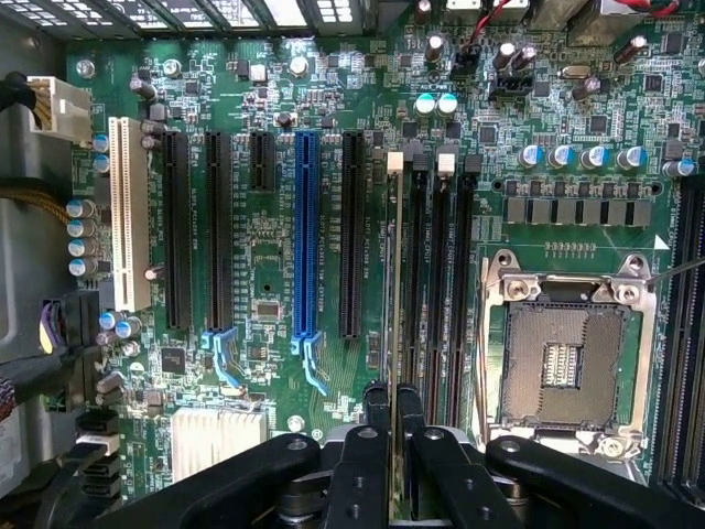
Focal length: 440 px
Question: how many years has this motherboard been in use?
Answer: Can't tell its age or usage from a photo.

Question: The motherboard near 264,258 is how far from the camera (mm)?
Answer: 202 mm

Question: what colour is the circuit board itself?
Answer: green

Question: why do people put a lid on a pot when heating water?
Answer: It traps heat and steam so the water boils sooner.

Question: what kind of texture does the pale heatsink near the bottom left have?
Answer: ridged, with parallel fins

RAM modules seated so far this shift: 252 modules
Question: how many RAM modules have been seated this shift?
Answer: 252 modules

